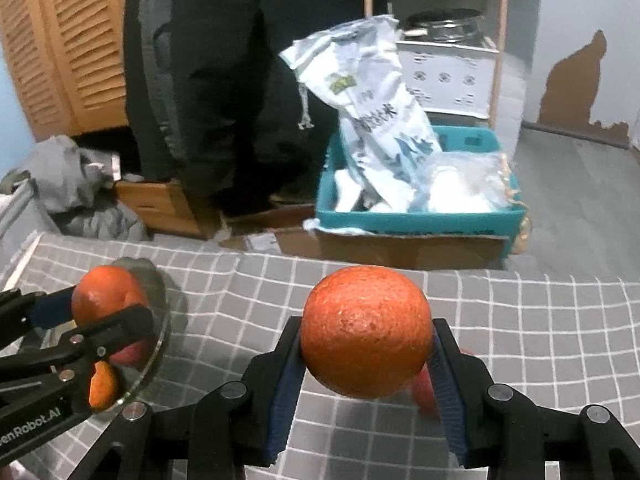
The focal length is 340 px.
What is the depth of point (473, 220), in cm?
53.4
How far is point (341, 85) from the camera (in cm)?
49.9
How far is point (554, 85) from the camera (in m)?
1.300
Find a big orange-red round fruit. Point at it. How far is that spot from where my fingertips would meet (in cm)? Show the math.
Where the fingertips would meet: at (368, 336), depth ≈ 12.9 cm
Big orange-red round fruit: at (366, 327), depth ≈ 9.1 cm
Ahead = object depth − fingertip depth = 9.1 − 12.9 = -3.8 cm
Right of the fingertips ≈ -0.1 cm
Down from the fingertips ≈ -1.3 cm
Straight-line distance = √(ahead² + right² + down²) = √((-3.8)² + (-0.1)² + (-1.3)²) = 4.0 cm
